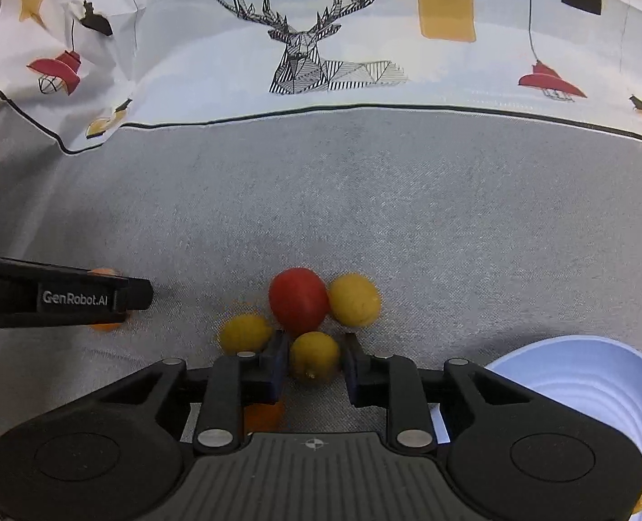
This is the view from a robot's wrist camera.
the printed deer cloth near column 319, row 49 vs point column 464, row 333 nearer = Point column 464, row 333
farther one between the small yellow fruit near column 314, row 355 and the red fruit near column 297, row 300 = The red fruit
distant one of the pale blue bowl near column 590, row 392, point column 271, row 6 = Point column 271, row 6
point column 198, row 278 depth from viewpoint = 19.6 cm
